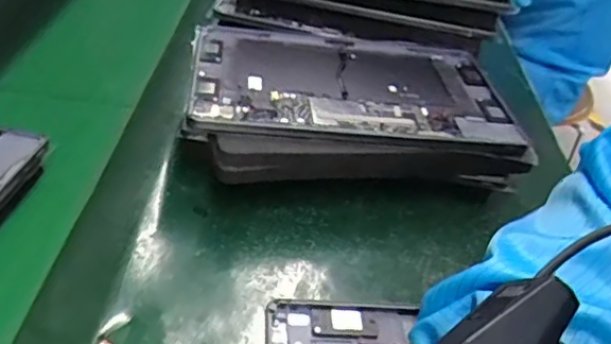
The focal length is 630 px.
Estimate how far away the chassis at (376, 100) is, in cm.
53.4
